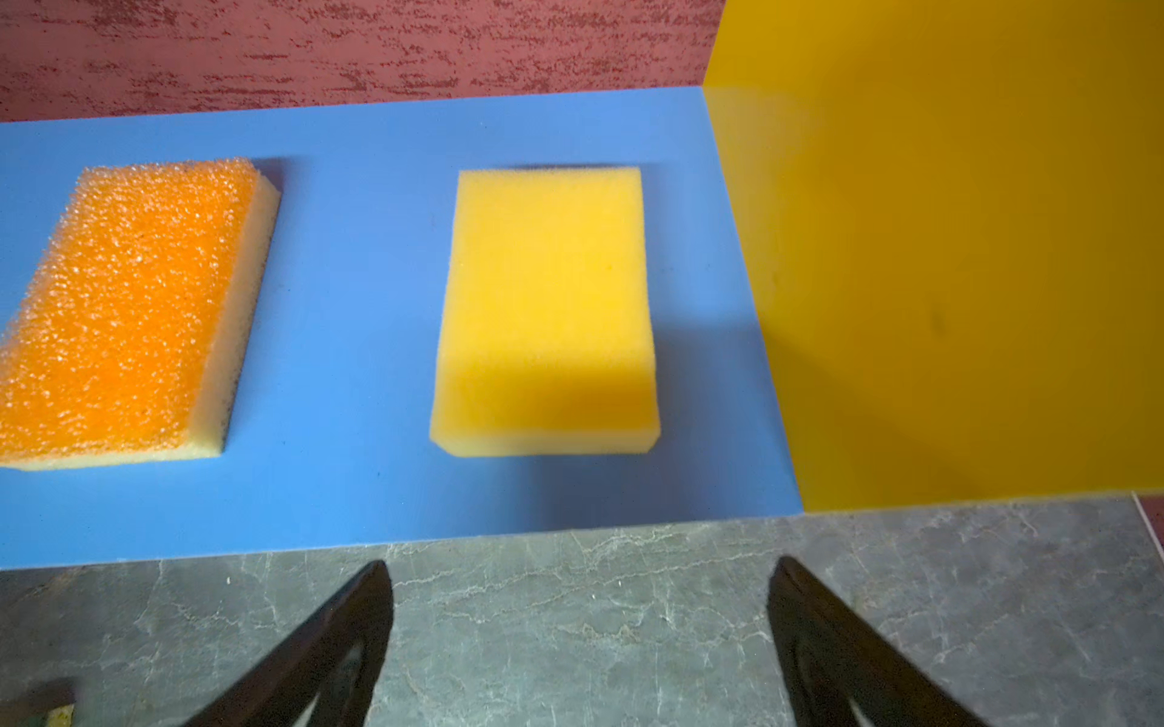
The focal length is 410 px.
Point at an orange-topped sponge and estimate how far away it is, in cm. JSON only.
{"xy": [123, 349], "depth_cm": 14.2}
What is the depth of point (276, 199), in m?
0.187
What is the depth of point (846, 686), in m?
0.071
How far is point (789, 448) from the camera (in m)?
0.148
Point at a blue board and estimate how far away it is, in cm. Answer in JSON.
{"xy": [333, 471], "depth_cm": 14.7}
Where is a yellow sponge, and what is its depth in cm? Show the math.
Location: (547, 344)
Edge pixels: (443, 314), (648, 310)
Apparent size = sqrt((648 - 443)^2 + (314 - 310)^2) = 205 px
Real size ≈ 6.7 cm
Distance = focal length * real size / apparent size = 410 * 6.7 / 205 = 13.4 cm
